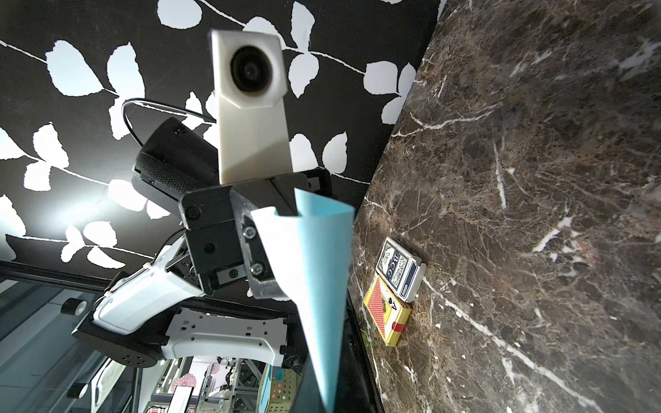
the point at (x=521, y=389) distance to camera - 8 in
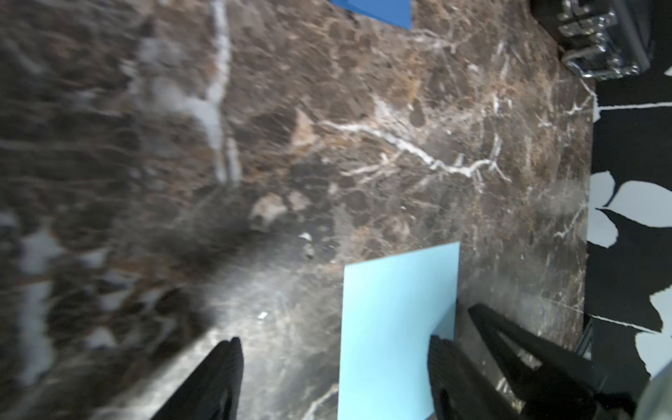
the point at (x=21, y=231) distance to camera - 3 in
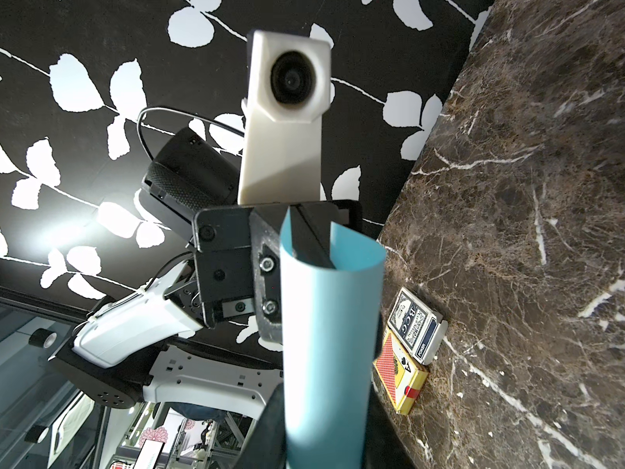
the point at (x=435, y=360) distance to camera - 13 in
